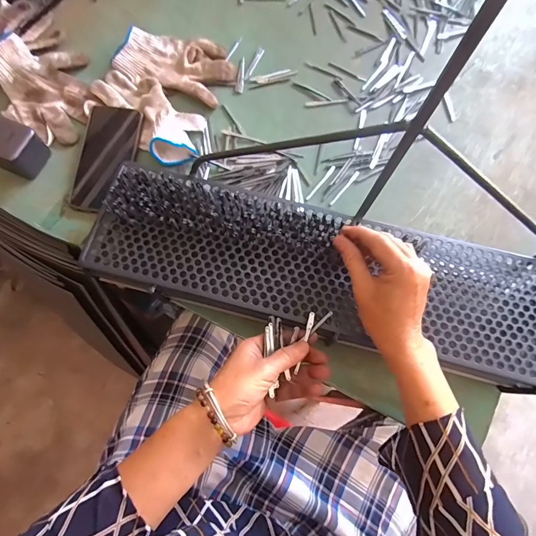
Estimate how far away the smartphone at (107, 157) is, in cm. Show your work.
Edge pixels: (120, 107), (94, 212)
True size parallel to the image plane ~ 15.3 cm
Size in the image = sqrt((120 - 94)**2 + (212 - 107)**2) = 108 px
Focal length ~ 350 px
Distance from the camera = focal length * true size / size in the image = 350 * 15.3 / 108 = 49.6 cm
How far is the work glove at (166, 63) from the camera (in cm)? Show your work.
Edge pixels: (124, 43), (234, 83)
True size parallel to the image plane ~ 18.0 cm
Size in the image = sqrt((234 - 124)**2 + (83 - 43)**2) = 117 px
Distance from the camera = focal length * true size / size in the image = 350 * 18.0 / 117 = 53.8 cm
